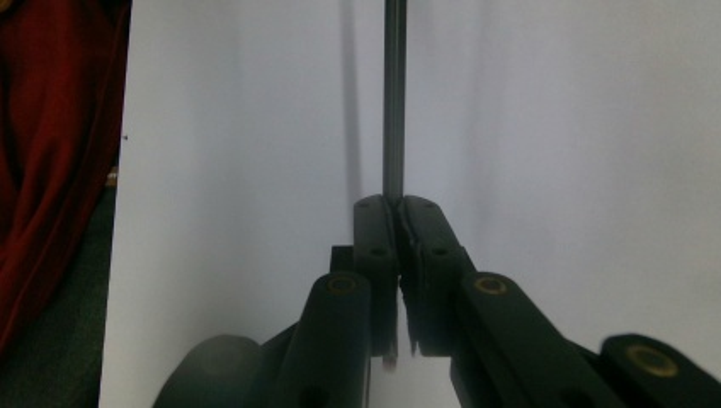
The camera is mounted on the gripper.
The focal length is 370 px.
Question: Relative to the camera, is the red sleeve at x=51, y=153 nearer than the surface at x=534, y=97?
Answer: No

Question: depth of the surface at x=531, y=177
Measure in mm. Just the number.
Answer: 155

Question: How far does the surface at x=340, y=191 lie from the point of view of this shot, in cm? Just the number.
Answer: 16

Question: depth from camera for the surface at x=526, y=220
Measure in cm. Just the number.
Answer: 15

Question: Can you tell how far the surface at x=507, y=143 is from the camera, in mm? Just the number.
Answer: 157

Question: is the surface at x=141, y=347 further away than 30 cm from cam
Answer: No

